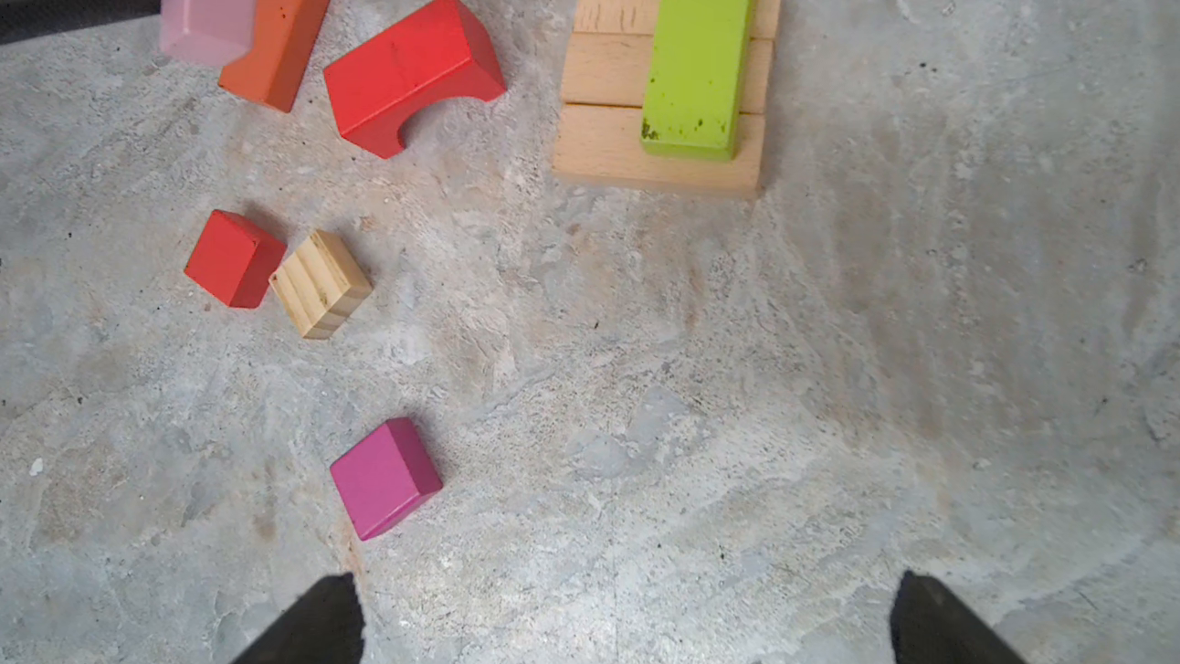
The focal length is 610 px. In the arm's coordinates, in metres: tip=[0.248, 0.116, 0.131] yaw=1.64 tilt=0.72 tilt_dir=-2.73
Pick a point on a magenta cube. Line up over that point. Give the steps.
Magenta cube: at (383, 476)
Where the gripper would land: (717, 493)
Gap right in the image ≈ -0.120 m
Gap up in the image ≈ 0.004 m
Image right, in the arm's axes = (cos(yaw), sin(yaw)) = (cos(1.64), sin(1.64)) = (-0.069, 0.998)
Image up, in the arm's axes = (-sin(yaw), cos(yaw)) = (-0.998, -0.069)
Move = gap right × image right + gap up × image up = -0.120 × (-0.069, 0.998) + 0.004 × (-0.998, -0.069) = (0.004, -0.120) m
New position = tip + move = (0.248, 0.116) + (0.004, -0.120) = (0.252, -0.004) m
Distance to move = √(0.004² + (-0.120)²) = 0.120 m
Lined up before the move (within 0.02 m)? 0.120 ≥ 0.02, so no
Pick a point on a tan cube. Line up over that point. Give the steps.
Tan cube: at (321, 285)
Where the gripper would land: (717, 493)
Gap right in the image ≈ -0.152 m
Gap up in the image ≈ 0.072 m
Image right, in the arm's axes = (cos(yaw), sin(yaw)) = (cos(1.64), sin(1.64)) = (-0.069, 0.998)
Image up, in the arm's axes = (-sin(yaw), cos(yaw)) = (-0.998, -0.069)
Move = gap right × image right + gap up × image up = -0.152 × (-0.069, 0.998) + 0.072 × (-0.998, -0.069) = (-0.061, -0.157) m
New position = tip + move = (0.248, 0.116) + (-0.061, -0.157) = (0.187, -0.041) m
Distance to move = √((-0.061)² + (-0.157)²) = 0.168 m
Lined up before the move (within 0.02 m)? 0.168 ≥ 0.02, so no
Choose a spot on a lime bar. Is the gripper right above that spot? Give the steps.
Lime bar: at (687, 107)
Where the gripper would land: (717, 493)
Gap right in the image ≈ -0.001 m
Gap up in the image ≈ 0.115 m
Image right, in the arm's axes = (cos(yaw), sin(yaw)) = (cos(1.64), sin(1.64)) = (-0.069, 0.998)
Image up, in the arm's axes = (-sin(yaw), cos(yaw)) = (-0.998, -0.069)
Move = gap right × image right + gap up × image up = -0.001 × (-0.069, 0.998) + 0.115 × (-0.998, -0.069) = (-0.115, -0.009) m
New position = tip + move = (0.248, 0.116) + (-0.115, -0.009) = (0.133, 0.107) m
Distance to move = √((-0.115)² + (-0.009)²) = 0.115 m
Lined up (within 0.02 m)? 0.115 ≥ 0.02, so no
